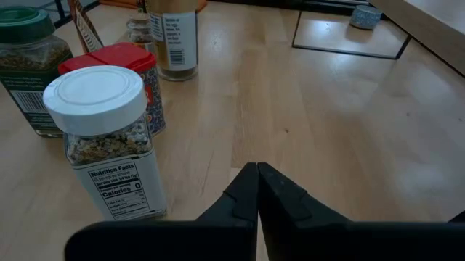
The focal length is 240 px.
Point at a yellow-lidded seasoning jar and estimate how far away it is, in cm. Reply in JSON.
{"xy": [173, 13], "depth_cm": 25.8}
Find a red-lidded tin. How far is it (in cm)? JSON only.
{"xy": [125, 55], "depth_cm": 19.3}
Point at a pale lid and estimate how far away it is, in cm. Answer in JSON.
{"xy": [94, 97], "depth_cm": 10.9}
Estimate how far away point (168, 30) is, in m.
0.27
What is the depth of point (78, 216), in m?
0.17
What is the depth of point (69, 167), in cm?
20.5
